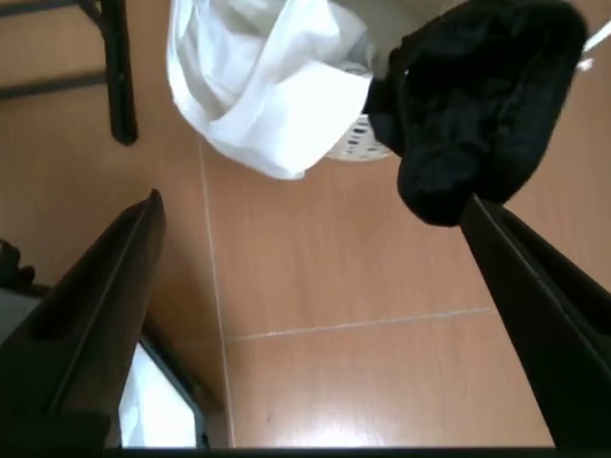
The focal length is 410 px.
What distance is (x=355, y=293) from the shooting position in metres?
0.741

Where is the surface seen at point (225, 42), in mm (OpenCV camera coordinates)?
(-82, -193, 421)

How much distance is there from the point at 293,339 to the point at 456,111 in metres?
0.486

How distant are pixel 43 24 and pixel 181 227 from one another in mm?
487

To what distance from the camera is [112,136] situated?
75.7cm

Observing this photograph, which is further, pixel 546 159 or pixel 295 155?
pixel 546 159

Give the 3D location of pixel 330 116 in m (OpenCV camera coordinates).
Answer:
(0.024, -0.106, 0.391)

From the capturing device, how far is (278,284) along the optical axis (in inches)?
29.21

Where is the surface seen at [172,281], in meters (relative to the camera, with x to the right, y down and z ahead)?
(-0.242, 0.096, 0.744)

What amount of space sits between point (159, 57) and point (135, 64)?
0.157 ft

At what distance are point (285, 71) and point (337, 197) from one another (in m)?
0.367

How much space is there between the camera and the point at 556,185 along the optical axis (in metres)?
0.753

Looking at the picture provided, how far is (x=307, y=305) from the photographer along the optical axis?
29.08 inches

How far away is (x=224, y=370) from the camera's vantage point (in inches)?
28.73

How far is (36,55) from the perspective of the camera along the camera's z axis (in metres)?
0.769

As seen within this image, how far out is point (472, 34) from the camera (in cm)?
38.0

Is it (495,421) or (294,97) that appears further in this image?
(495,421)

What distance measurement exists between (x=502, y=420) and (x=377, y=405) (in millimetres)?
212

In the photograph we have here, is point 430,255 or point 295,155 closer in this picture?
point 295,155

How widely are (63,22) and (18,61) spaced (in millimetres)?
116

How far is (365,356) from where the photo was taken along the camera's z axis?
28.80 inches
